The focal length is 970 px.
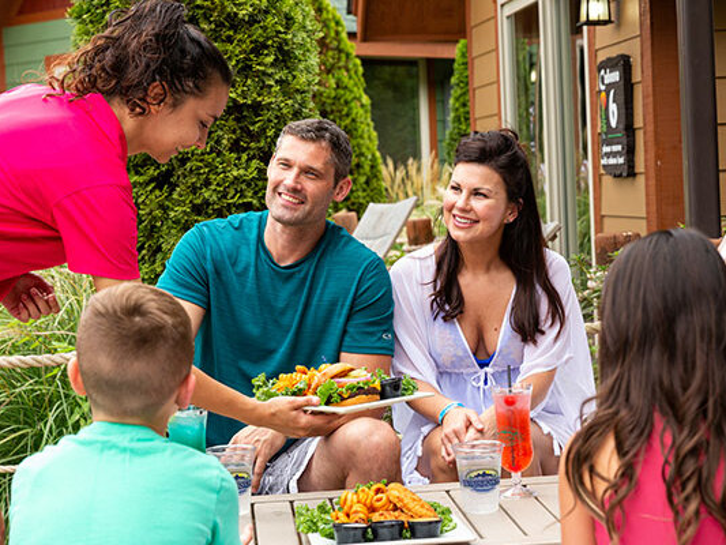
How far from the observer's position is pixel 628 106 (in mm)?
6261

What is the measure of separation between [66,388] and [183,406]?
7.61 ft

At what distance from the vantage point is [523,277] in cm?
325

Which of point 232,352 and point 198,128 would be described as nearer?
point 198,128

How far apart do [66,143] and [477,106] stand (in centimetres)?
789

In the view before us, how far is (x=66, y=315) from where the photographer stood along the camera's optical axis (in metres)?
4.34

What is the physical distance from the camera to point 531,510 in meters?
2.30

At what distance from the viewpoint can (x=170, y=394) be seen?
1711mm

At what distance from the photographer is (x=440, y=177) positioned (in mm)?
13866

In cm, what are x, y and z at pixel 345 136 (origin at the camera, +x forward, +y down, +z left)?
(330, -46, 6)

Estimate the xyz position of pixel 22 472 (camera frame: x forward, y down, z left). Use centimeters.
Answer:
(167, 34, 58)

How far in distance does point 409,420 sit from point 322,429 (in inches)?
23.0

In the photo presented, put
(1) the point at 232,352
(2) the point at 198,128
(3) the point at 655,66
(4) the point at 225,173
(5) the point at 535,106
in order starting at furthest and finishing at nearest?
1. (5) the point at 535,106
2. (3) the point at 655,66
3. (4) the point at 225,173
4. (1) the point at 232,352
5. (2) the point at 198,128

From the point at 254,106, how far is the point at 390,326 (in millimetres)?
2264

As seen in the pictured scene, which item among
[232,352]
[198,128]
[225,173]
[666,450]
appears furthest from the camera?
[225,173]

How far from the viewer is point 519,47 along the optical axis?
8280 millimetres

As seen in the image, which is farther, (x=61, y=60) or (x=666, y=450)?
(x=61, y=60)

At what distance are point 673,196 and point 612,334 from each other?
4629 mm

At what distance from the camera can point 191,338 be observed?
175 cm

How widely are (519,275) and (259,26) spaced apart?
2437 mm

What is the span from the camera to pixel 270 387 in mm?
2711

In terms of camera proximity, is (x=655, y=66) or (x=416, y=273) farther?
(x=655, y=66)

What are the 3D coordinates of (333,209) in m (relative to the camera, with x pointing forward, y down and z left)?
(8.17, -0.53, 0.25)
